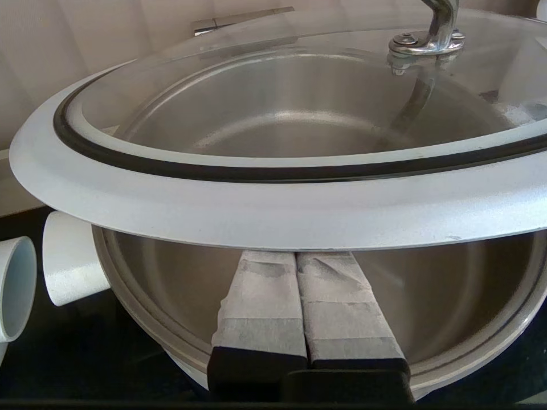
deeper object, the spot at pixel [94, 336] vs the spot at pixel [129, 37]	spot at pixel [129, 37]
3D dist the spot at pixel [115, 389] to the spot at pixel [94, 336] (centimeters)	5
the spot at pixel [28, 251] camera depth (centimeters)	27
distance from camera to the spot at pixel [36, 222] (centimeters)	37
the spot at pixel [90, 283] camera distance (centimeters)	25
Distance (the spot at pixel [36, 222], the spot at pixel [28, 251]) (centimeters)	11
the spot at pixel [172, 374] depth (from camera) (centimeters)	28
